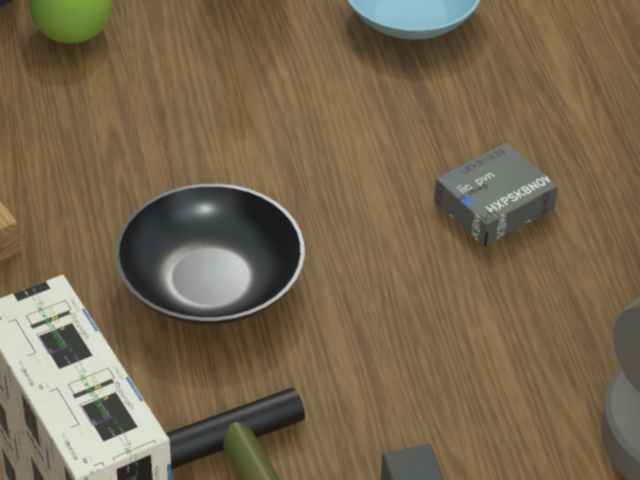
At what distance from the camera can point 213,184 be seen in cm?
151.9

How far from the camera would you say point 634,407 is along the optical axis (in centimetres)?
136.5

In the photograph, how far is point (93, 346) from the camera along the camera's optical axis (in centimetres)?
117.7

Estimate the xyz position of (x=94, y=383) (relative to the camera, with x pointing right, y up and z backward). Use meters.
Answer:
(-0.142, -0.090, -1.156)

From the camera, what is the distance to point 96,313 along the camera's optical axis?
146.5 cm

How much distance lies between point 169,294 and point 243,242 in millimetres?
81

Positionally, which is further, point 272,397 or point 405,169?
point 405,169

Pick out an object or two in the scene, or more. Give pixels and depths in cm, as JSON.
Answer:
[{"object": "bowl", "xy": [209, 253], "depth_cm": 150.8}, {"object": "hammer", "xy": [238, 434], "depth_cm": 135.1}]

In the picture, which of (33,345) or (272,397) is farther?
(272,397)

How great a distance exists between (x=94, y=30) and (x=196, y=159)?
0.573 feet

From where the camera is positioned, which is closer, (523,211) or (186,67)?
(523,211)

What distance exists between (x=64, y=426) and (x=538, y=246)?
53.3 cm

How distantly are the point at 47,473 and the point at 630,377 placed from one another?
1.382 feet

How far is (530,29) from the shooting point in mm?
1724

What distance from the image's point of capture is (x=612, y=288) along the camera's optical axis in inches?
58.89

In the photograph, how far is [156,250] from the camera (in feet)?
4.93

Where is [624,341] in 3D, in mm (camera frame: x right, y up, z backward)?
(215, -72, -1293)

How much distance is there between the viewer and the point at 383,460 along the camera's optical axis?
4.364ft
